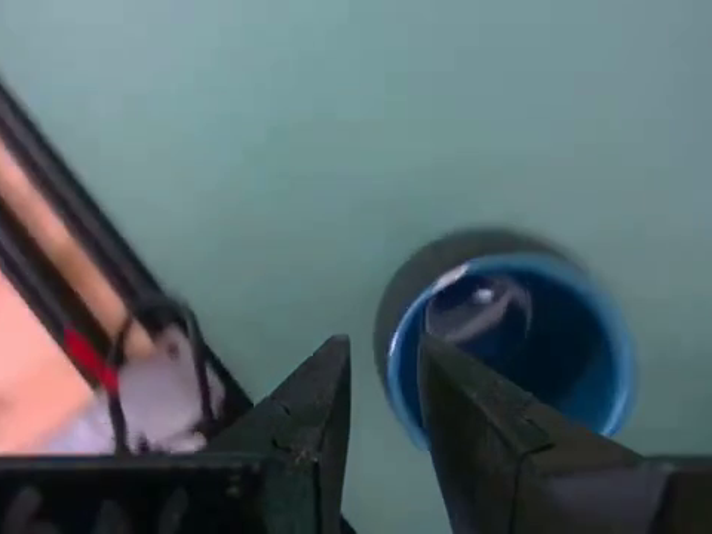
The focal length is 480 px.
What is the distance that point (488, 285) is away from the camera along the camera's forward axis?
0.850ft

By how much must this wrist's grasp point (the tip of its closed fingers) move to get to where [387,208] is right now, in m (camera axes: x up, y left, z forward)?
(0.053, -0.011, 0.163)

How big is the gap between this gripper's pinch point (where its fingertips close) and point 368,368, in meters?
0.17

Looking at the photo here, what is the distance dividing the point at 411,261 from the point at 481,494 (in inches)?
7.94

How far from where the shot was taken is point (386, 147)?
269 mm

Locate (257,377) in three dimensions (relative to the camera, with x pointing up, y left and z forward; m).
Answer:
(-0.067, 0.060, 0.289)

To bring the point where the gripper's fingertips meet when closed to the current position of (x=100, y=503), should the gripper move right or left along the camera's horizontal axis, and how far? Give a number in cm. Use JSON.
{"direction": "left", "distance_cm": 2.6}

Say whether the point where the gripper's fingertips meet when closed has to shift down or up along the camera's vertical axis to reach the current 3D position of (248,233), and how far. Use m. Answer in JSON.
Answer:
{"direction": "up", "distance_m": 0.040}

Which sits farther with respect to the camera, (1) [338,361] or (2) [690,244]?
(2) [690,244]

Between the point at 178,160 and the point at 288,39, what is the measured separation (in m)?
0.10

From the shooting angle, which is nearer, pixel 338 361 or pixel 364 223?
pixel 338 361

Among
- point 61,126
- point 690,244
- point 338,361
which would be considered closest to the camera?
point 338,361

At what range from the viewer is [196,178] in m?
0.28

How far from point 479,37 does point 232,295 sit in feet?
0.66

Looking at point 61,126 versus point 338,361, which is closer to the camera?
point 338,361

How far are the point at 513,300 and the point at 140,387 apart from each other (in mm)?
220

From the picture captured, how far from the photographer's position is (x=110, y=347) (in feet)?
0.93

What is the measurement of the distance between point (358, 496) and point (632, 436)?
0.524 ft

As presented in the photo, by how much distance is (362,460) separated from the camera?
286 mm

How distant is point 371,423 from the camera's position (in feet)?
0.93

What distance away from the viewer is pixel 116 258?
11.05 inches

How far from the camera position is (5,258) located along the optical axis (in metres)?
0.29

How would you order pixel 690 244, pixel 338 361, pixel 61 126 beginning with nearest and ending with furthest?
pixel 338 361 < pixel 690 244 < pixel 61 126

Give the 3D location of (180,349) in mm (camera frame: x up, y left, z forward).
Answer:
(-48, 103, 277)

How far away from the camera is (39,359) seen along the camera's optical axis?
292 mm

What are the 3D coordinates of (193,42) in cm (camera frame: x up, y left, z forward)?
(13.1, 9.5, 27.6)

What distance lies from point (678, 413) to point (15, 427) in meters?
0.40
